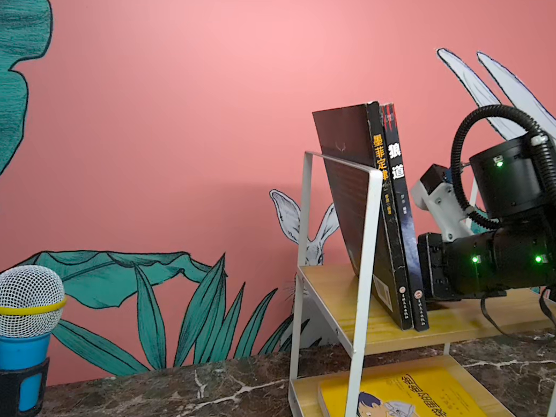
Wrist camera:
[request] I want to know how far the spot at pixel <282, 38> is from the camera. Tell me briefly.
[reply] The spot at pixel <282, 38> sits 60.2 cm from the camera.
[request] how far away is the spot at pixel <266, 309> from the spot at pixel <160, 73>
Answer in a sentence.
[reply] The direct distance between the spot at pixel <160, 73> and the spot at pixel <266, 309> works out to 40.2 cm.
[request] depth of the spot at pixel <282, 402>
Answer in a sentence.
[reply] The range from the camera to the spot at pixel <282, 402> is 55.0 cm.
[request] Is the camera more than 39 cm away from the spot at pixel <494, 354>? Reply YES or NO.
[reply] YES.
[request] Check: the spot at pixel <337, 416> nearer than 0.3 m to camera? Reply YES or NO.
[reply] NO.
